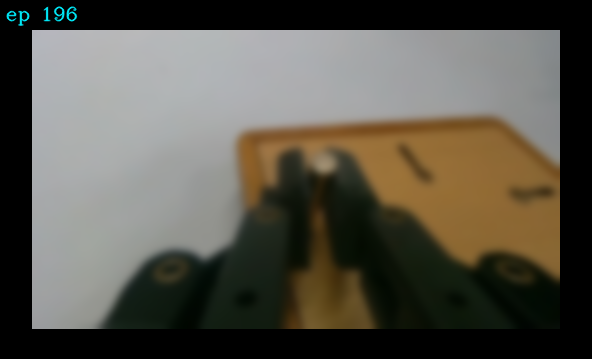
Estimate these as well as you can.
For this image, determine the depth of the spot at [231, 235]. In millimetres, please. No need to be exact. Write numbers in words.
one hundred fifty-four millimetres

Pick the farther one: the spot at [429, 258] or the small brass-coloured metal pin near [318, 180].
the small brass-coloured metal pin near [318, 180]

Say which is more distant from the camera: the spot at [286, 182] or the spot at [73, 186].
the spot at [73, 186]

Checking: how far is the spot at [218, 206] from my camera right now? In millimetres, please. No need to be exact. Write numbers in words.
one hundred sixty-two millimetres

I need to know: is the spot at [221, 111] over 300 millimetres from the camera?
no

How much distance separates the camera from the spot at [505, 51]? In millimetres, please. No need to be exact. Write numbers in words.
two hundred eighty-one millimetres

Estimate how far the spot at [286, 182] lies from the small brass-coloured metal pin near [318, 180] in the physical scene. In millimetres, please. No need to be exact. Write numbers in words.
thirteen millimetres

